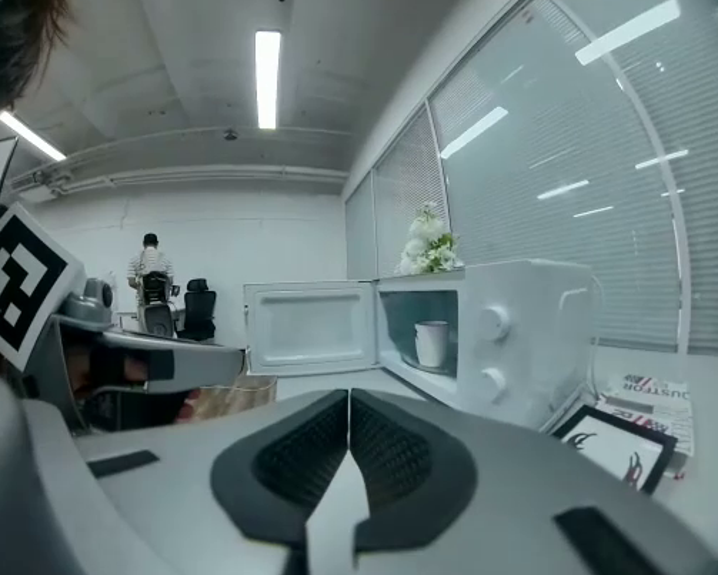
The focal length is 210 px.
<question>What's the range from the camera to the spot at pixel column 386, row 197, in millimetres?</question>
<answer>Approx. 2025 mm.</answer>
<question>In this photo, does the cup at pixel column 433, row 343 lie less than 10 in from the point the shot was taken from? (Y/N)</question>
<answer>N.</answer>
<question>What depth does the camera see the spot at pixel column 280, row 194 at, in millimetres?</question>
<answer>Approx. 3158 mm.</answer>
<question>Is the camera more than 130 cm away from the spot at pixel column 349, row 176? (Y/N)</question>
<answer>Y.</answer>
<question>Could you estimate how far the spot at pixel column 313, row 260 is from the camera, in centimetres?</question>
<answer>Approx. 321.5 cm.</answer>
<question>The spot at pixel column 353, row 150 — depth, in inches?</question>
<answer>Approx. 109.2 in.</answer>
